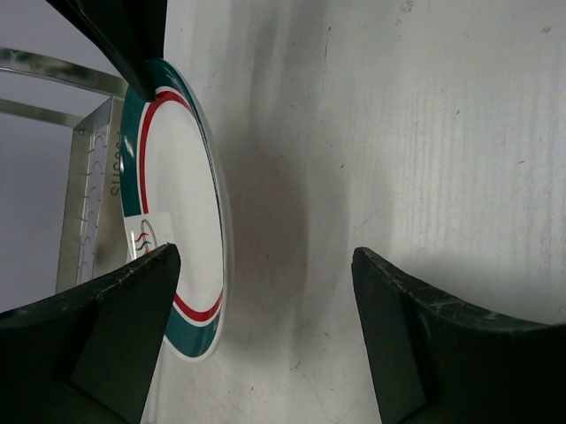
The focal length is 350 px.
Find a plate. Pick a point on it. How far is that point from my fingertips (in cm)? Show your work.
Where the fingertips would meet: pixel (263, 254), depth ≈ 14.9 cm
Plate: pixel (172, 185), depth ≈ 25.8 cm
Ahead = object depth - fingertip depth = 25.8 - 14.9 = 10.9 cm
Right of the fingertips ≈ -7.2 cm
Down from the fingertips ≈ -3.9 cm
Distance = √(ahead² + right² + down²) = √(10.9² + (-7.2)² + (-3.9)²) = 13.6 cm
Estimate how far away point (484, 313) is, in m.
0.078
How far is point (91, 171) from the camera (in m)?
0.570
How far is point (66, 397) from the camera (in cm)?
7.4
